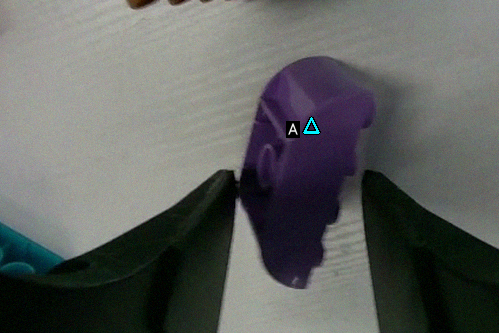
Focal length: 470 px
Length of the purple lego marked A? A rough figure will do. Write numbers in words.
sixty-two millimetres
